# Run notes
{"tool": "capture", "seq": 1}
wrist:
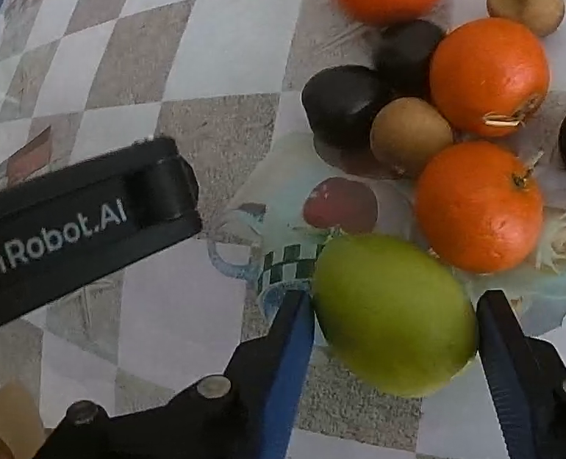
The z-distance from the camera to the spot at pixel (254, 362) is 9.4 centimeters.
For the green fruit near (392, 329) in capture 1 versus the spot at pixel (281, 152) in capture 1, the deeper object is the spot at pixel (281, 152) in capture 1.
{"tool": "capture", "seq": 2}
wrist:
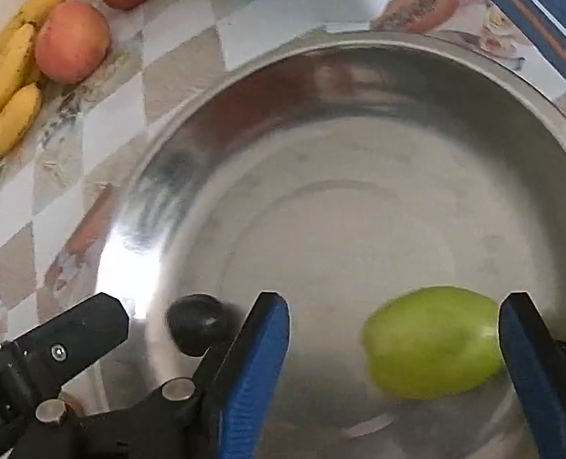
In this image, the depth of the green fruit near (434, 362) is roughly 13.5 centimeters.
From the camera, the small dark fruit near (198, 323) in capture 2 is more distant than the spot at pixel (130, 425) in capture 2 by 11.5 centimeters.
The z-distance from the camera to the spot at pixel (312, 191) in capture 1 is 15.9 centimeters.
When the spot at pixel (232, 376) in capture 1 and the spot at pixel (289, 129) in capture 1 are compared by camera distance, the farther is the spot at pixel (289, 129) in capture 1.
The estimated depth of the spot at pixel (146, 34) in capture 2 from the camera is 33.8 centimeters.
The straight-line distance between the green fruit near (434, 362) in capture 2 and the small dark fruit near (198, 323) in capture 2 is 10.4 centimeters.
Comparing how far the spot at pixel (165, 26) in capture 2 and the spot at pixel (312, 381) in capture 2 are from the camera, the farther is the spot at pixel (165, 26) in capture 2.
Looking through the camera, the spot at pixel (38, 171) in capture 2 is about 34.6 centimeters away.
